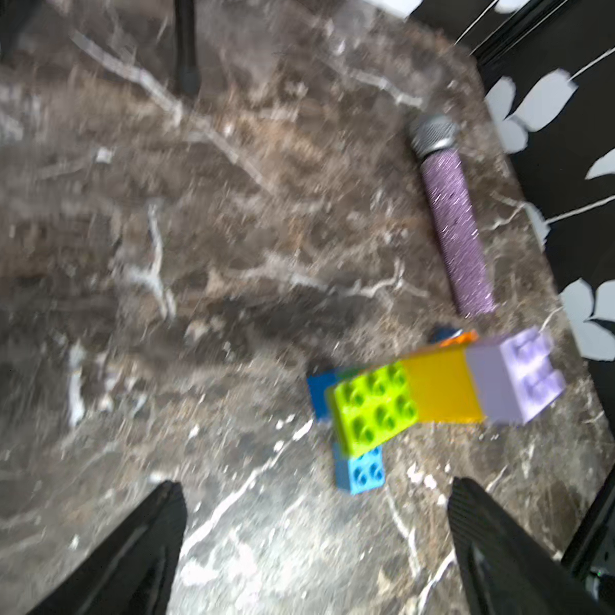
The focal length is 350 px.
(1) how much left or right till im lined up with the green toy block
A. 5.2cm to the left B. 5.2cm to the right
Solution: B. 5.2cm to the right
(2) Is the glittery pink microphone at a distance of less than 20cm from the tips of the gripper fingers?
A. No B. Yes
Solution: A. No
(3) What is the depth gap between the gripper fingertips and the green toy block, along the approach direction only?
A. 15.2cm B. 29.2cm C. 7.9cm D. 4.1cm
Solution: C. 7.9cm
